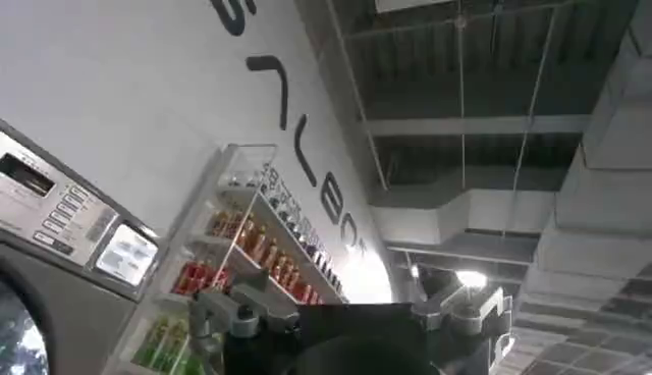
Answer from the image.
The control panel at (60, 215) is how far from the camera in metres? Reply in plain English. It's 0.51 meters away.
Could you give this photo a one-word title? Laundromat
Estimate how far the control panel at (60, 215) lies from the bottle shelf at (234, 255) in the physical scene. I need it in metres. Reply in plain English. About 1.31 meters apart.
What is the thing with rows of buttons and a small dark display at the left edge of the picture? It looks like the control panel of a washing machine or dryer.
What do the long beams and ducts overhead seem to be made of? They seem to be made of metal.
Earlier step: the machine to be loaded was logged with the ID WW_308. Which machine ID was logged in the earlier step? WW_308
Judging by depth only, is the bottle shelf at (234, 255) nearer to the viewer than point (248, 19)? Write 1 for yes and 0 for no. 1
